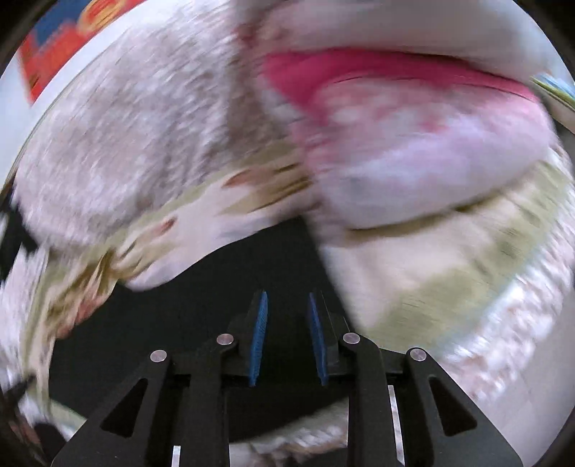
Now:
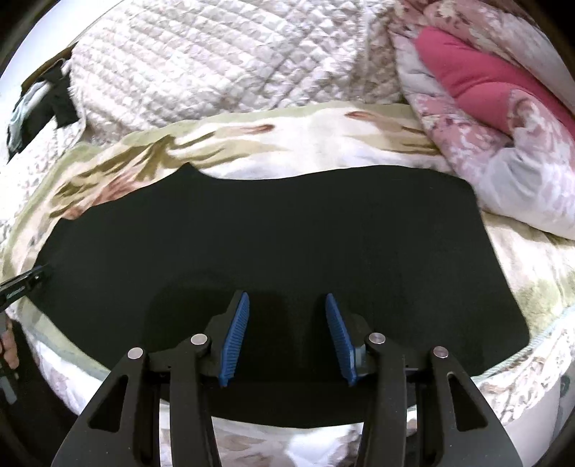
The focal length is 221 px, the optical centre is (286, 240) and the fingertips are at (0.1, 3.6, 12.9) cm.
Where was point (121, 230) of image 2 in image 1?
[97, 341]
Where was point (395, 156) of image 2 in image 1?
[260, 214]
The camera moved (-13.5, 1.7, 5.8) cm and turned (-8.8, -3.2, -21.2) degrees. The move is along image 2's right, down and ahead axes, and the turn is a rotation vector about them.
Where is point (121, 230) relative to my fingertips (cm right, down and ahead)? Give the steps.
Same point in image 1: (97, 341)
Lens distortion: too large to triangulate
Depth by eye ~ 19.5 cm
Right of the camera ~ -18.3 cm
Down from the camera ~ -1.1 cm
From the fingertips = (right, down, depth) - fingertips = (-18.3, -1.1, 19.5) - (0.1, 3.6, 12.9) = (-18.4, -4.7, 6.6) cm
Between the fingers? no
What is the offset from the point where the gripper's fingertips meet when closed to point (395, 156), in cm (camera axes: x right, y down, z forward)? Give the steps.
Same point in image 1: (260, 214)
Lens distortion: too large to triangulate
Depth by eye ~ 23.7 cm
Right of the camera ~ 13.6 cm
Down from the camera ~ -10.5 cm
From the fingertips = (right, down, depth) - fingertips = (13.6, -10.5, 23.7) - (0.1, 3.6, 12.9) = (13.5, -14.1, 10.8) cm
Between the fingers? no
